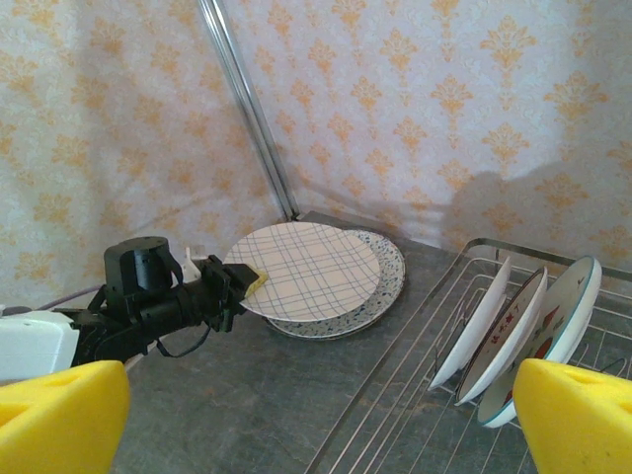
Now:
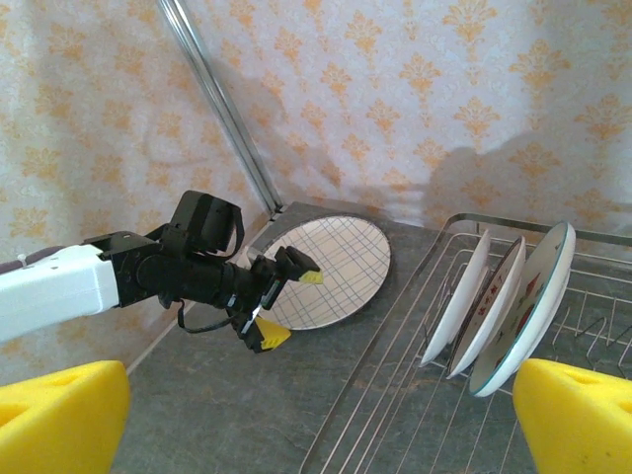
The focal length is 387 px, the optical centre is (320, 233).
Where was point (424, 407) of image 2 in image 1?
[428, 431]
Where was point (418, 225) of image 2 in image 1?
[435, 246]
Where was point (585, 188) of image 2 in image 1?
[611, 223]
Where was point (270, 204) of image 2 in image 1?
[287, 211]
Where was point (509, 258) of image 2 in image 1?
[527, 288]
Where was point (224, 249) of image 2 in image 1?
moved
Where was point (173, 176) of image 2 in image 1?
[195, 174]
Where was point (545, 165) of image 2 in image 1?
[572, 197]
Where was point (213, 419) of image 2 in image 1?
[213, 421]
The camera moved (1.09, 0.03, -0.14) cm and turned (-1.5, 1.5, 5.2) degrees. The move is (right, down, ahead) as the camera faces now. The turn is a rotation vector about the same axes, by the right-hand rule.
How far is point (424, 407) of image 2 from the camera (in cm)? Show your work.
Same point in image 1: (428, 431)
Lens distortion: small
Corrected for the turn = (428, 431) rotated by (1.5, -1.5, -5.2) degrees = (433, 407)
Parallax in x = 433 − 424 = 9 px, too small to triangulate
Estimated depth ≈ 47.3 cm
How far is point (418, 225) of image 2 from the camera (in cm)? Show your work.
Same point in image 1: (435, 246)
Lens distortion: small
Corrected for the turn = (435, 246) rotated by (1.5, -1.5, -5.2) degrees = (424, 226)
Parallax in x = 424 − 418 = 6 px, too small to triangulate
Estimated depth ≈ 71.3 cm
